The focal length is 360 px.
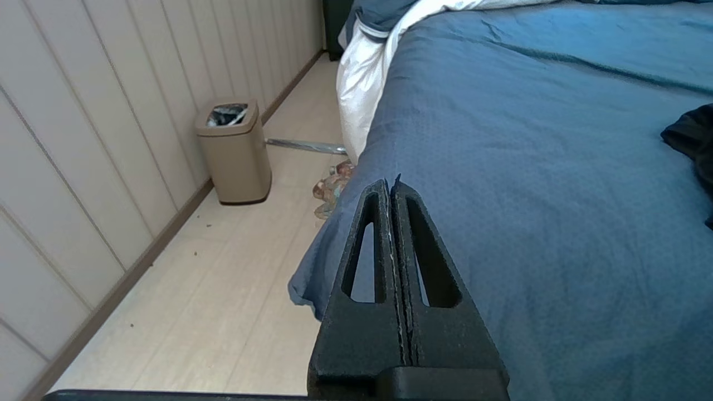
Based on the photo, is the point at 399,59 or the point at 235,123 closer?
the point at 399,59

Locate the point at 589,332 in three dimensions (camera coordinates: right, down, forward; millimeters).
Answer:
(210, 111, 320)

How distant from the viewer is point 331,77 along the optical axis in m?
1.74

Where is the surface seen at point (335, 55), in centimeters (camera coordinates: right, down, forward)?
(-11.5, -85.9, 201.9)

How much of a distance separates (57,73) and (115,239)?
0.34 meters

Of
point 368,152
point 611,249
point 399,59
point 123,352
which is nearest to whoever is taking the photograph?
point 611,249

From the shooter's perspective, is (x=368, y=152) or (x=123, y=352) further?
(x=123, y=352)

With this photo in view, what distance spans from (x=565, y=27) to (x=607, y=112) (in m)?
0.35

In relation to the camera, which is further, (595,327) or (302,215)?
(302,215)

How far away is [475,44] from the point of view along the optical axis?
0.61 m

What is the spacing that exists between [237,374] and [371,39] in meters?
0.77

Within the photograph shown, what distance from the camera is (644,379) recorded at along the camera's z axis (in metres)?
0.33

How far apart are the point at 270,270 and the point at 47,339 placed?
432 millimetres

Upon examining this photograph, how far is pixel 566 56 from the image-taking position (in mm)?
554

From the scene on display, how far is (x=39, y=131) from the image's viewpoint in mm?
628

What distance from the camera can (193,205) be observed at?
101.9cm

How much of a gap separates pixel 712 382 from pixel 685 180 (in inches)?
7.07

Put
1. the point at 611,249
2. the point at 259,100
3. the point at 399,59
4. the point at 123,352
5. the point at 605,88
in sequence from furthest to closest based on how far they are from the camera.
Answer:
1. the point at 259,100
2. the point at 123,352
3. the point at 399,59
4. the point at 605,88
5. the point at 611,249

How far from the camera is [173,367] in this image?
2.291 ft

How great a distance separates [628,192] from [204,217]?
956 mm

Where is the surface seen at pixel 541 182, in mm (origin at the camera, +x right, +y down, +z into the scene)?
(173, -24, 334)

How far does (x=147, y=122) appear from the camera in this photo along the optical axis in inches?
33.38

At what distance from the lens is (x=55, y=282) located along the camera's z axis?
680 millimetres
